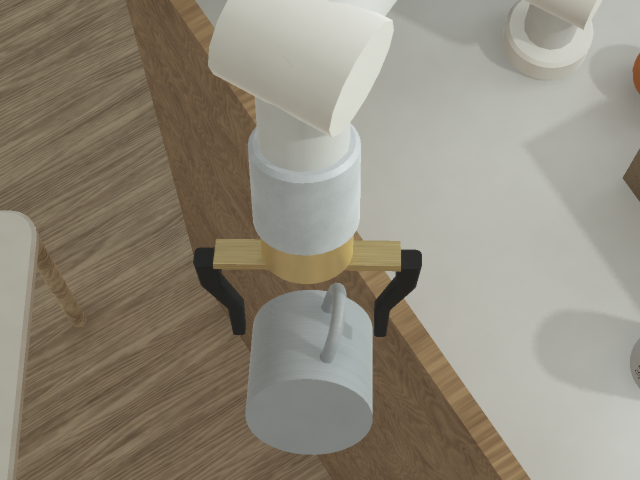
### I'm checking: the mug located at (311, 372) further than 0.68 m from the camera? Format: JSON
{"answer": true}

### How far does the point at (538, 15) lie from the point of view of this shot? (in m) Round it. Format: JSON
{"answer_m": 1.3}

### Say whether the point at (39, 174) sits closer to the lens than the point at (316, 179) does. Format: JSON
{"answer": false}

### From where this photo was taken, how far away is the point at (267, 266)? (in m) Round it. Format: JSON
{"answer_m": 0.8}

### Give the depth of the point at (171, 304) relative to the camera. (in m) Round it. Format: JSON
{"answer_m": 2.3}

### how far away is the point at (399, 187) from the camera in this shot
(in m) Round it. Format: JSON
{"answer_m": 1.3}

